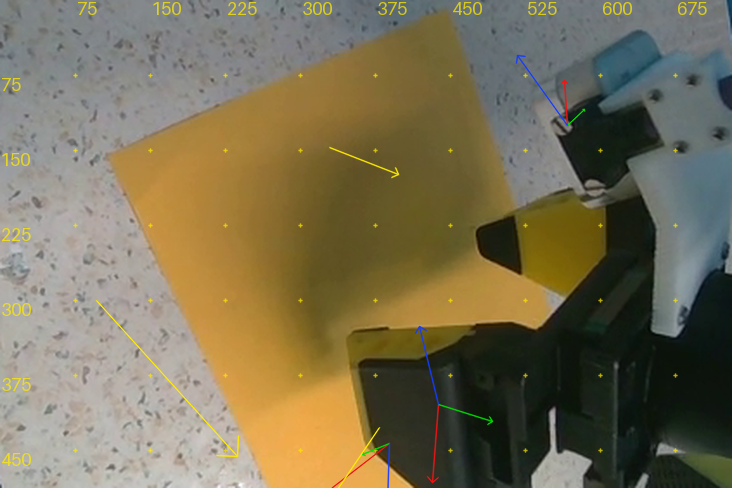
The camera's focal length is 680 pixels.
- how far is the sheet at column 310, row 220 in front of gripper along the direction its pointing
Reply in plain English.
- Depth-wise, along the approach, the sheet at column 310, row 220 lies in front of the fingers by 16.7 cm.
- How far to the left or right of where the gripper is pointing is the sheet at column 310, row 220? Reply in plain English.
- The lateral shift required before the jaws line up with the sheet at column 310, row 220 is 0.4 cm left.
